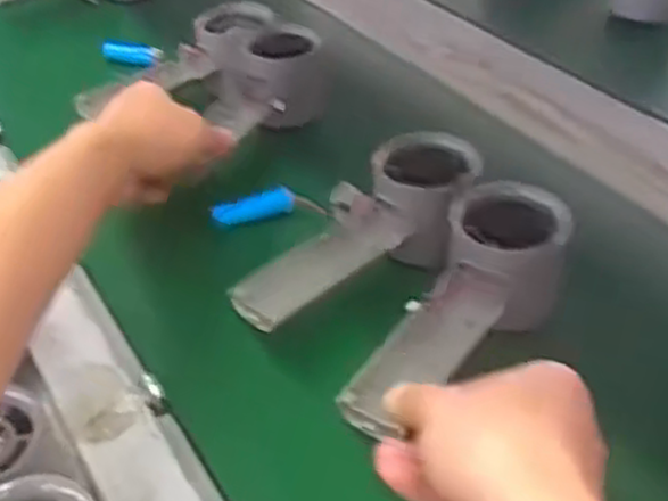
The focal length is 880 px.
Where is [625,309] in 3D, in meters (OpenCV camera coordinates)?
(0.170, 0.035, 0.538)

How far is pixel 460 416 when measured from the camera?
1.027ft

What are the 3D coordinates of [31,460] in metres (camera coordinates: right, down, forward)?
(-0.122, 0.085, 0.346)

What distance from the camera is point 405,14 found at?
0.732m

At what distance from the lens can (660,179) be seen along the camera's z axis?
55.4 centimetres

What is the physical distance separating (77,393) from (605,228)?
12.73 inches

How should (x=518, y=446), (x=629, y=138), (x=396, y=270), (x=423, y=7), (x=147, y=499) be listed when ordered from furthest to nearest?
(x=423, y=7) → (x=629, y=138) → (x=396, y=270) → (x=147, y=499) → (x=518, y=446)

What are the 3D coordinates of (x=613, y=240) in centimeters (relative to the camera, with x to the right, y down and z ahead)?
(16.5, -0.6, 54.2)

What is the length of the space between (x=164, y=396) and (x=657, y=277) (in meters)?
0.292

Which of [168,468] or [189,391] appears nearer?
[168,468]

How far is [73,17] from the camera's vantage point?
77.7cm

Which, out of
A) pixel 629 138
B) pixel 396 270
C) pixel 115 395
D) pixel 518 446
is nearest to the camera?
pixel 518 446

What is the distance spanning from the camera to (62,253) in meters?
0.372

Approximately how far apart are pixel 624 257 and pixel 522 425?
27.2 cm

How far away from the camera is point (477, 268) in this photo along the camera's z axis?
449 mm

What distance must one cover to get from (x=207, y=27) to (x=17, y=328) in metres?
0.373

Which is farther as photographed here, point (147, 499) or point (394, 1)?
point (394, 1)

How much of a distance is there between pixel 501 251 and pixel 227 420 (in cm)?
16.2

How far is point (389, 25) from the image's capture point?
0.723 metres

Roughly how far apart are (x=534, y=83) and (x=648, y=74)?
157 mm

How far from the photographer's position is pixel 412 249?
19.16 inches

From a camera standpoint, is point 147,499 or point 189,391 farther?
point 189,391

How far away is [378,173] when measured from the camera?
1.624 feet
